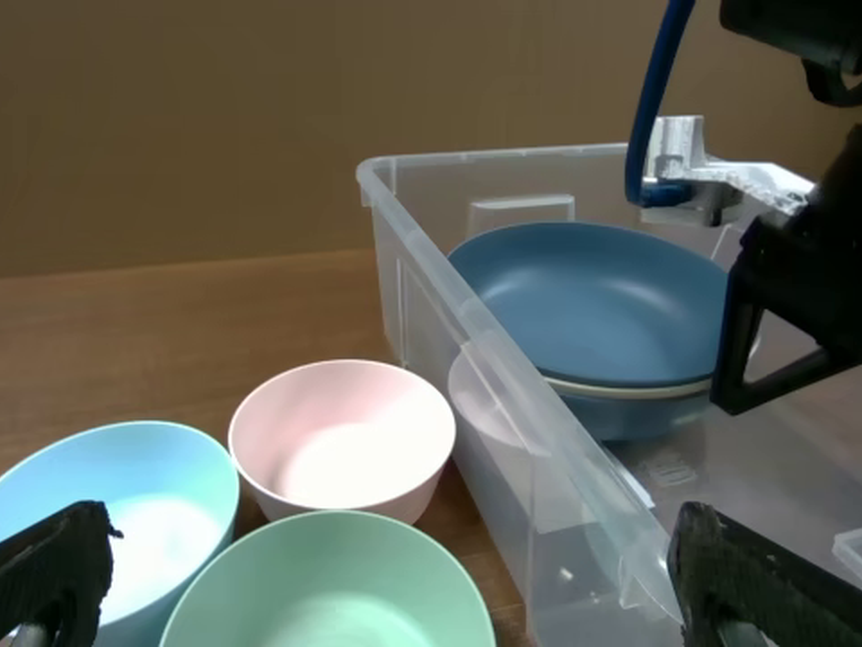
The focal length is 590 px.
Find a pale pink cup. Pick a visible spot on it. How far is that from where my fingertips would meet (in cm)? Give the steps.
Where the fingertips would meet: at (389, 532), depth ≈ 9.5 cm
Pale pink cup: at (343, 430), depth ≈ 35.9 cm
Ahead = object depth - fingertip depth = 35.9 - 9.5 = 26.4 cm
Right of the fingertips ≈ -3.1 cm
Down from the fingertips ≈ 3.1 cm
Straight-line distance = sqrt(ahead^2 + right^2 + down^2) = sqrt(26.4^2 + (-3.1)^2 + 3.1^2) = 26.8 cm
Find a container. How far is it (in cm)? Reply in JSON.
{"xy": [837, 460], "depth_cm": 34.9}
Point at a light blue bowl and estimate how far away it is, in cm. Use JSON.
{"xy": [151, 468], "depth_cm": 31.3}
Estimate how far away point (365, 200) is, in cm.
39.6
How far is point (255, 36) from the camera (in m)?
0.504
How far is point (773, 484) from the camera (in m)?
0.333
